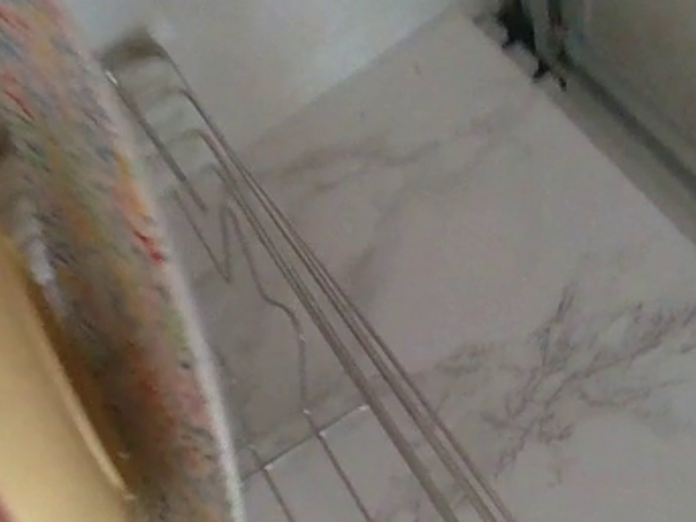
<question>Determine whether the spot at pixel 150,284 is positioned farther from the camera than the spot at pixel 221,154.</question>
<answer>No.</answer>
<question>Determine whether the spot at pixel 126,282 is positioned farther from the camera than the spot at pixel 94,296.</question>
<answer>No.</answer>
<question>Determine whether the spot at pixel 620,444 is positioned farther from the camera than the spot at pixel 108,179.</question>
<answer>Yes.</answer>
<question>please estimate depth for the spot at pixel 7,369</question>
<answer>23.1 cm.</answer>
